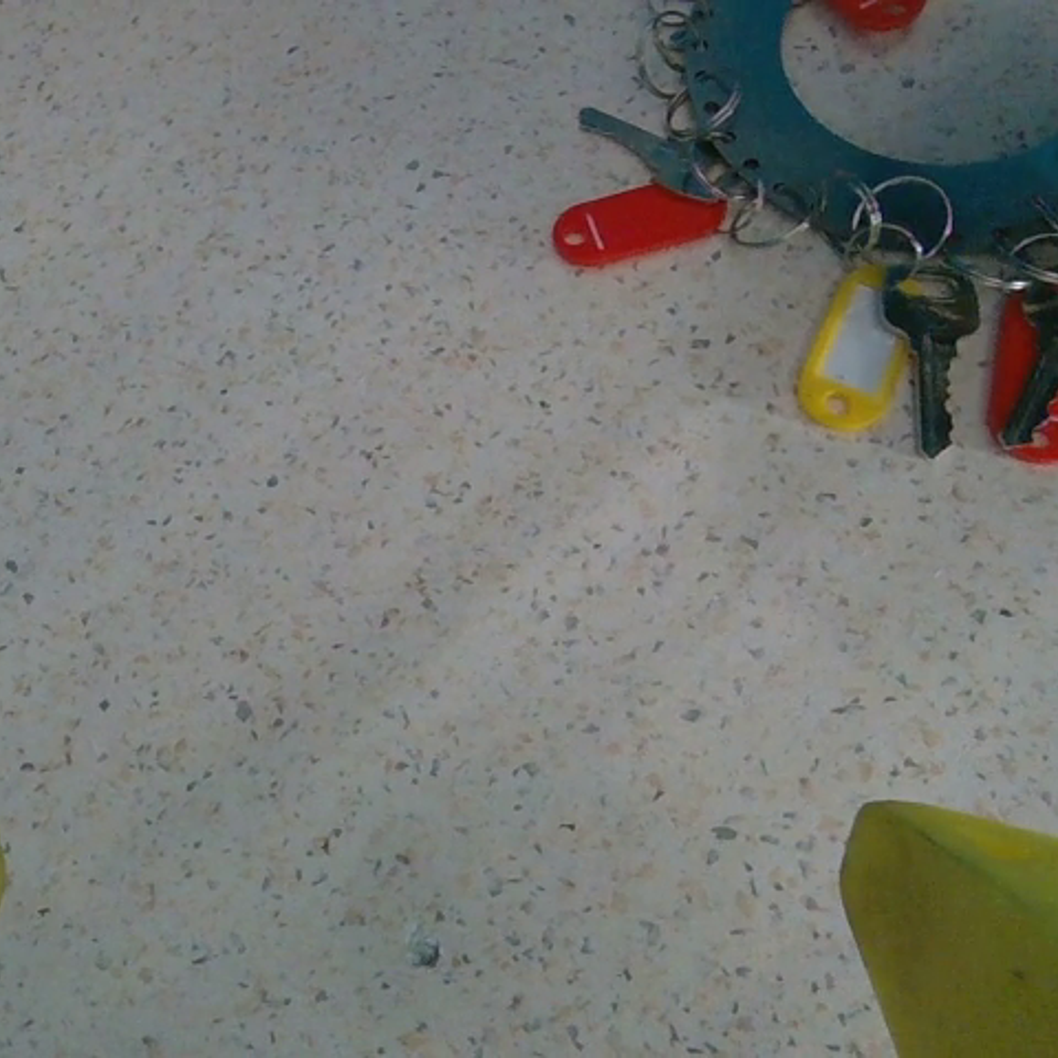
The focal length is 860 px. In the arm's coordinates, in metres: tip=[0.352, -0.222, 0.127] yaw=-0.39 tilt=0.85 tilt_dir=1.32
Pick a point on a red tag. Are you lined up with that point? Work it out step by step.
Red tag: at (640, 228)
Spot straight below the gripper: (497, 849)
Gap right in the picture: about 0.046 m
Gap up in the picture: about 0.164 m
Picture right, in the arm's axes = (cos(yaw), sin(yaw)) = (cos(-0.39), sin(-0.39)) = (0.925, -0.380)
Picture up, in the arm's axes = (-sin(yaw), cos(yaw)) = (0.380, 0.925)
Move = gap right * picture right + gap up * picture up = 0.046 * (0.925, -0.380) + 0.164 * (0.380, 0.925) = (0.105, 0.134) m
Goal = tip + move = (0.352, -0.222) + (0.105, 0.134) = (0.457, -0.088) m
Distance to move = sqrt(0.105^2 + 0.134^2) = 0.170 m
Lined up (within 0.02 m)? 0.170 >= 0.02, so no
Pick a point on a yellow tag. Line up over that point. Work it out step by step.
Yellow tag: at (849, 347)
Spot straight below the gripper: (497, 849)
Gap right in the picture: about 0.095 m
Gap up in the picture: about 0.121 m
Picture right, in the arm's axes = (cos(yaw), sin(yaw)) = (cos(-0.39), sin(-0.39)) = (0.925, -0.380)
Picture up, in the arm's axes = (-sin(yaw), cos(yaw)) = (0.380, 0.925)
Move = gap right * picture right + gap up * picture up = 0.095 * (0.925, -0.380) + 0.121 * (0.380, 0.925) = (0.134, 0.076) m
Goal = tip + move = (0.352, -0.222) + (0.134, 0.076) = (0.486, -0.146) m
Distance to move = sqrt(0.134^2 + 0.076^2) = 0.154 m
Lined up before the move (within 0.02 m)? 0.154 >= 0.02, so no
